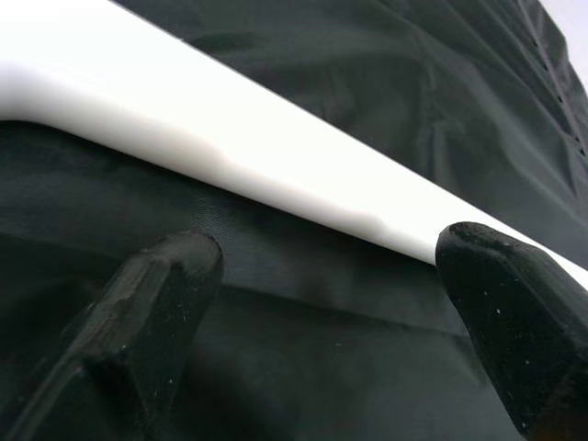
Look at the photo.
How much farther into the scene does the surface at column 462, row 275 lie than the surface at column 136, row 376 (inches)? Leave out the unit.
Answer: 1
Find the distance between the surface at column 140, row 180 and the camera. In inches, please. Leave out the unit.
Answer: 5
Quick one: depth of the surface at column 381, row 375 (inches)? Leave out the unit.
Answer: 6
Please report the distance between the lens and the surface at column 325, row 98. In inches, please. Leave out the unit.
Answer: 7
